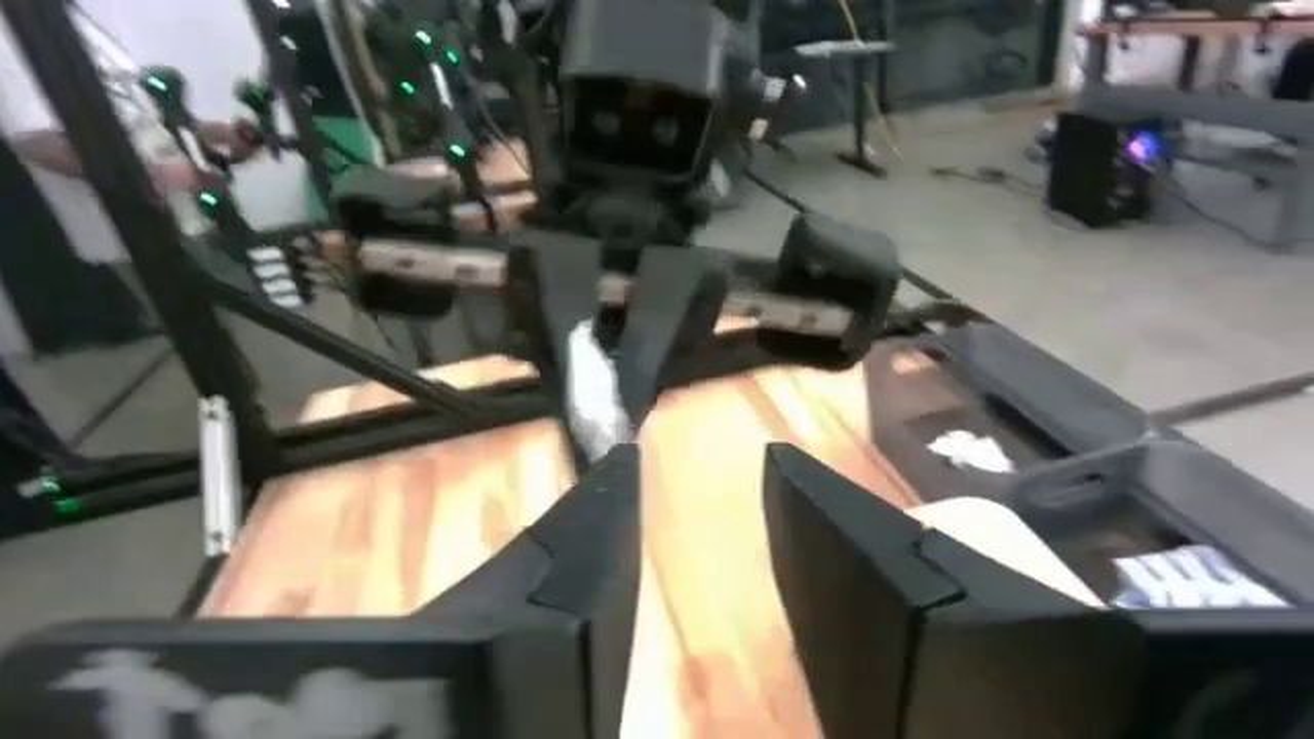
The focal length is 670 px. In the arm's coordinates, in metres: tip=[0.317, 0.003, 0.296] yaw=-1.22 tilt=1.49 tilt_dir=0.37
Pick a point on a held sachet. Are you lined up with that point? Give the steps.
Held sachet: at (594, 389)
Spot straight below the gripper: below the image
Offset right in the image ≈ -0.029 m
Offset up in the image ≈ 0.064 m
Image right, in the arm's axes = (cos(yaw), sin(yaw)) = (cos(-1.22), sin(-1.22)) = (0.344, -0.939)
Image up, in the arm's axes = (-sin(yaw), cos(yaw)) = (0.939, 0.344)
Move = offset right × image right + offset up × image up = -0.029 × (0.344, -0.939) + 0.064 × (0.939, 0.344) = (0.050, 0.049) m
Goal = tip + move = (0.317, 0.003) + (0.050, 0.049) = (0.367, 0.052) m
Length of the move = √(0.050² + 0.049²) = 0.070 m
Lined up (within 0.02 m)? 0.070 ≥ 0.02, so no
